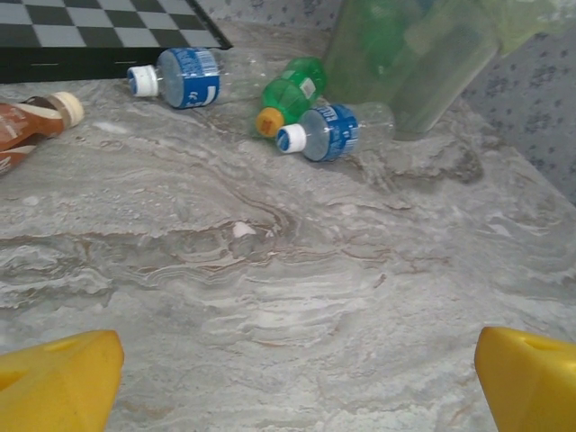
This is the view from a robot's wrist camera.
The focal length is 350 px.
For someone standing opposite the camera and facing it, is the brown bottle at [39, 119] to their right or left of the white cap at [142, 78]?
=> right
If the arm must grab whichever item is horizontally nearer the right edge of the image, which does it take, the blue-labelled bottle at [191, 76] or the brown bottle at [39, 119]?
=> the blue-labelled bottle
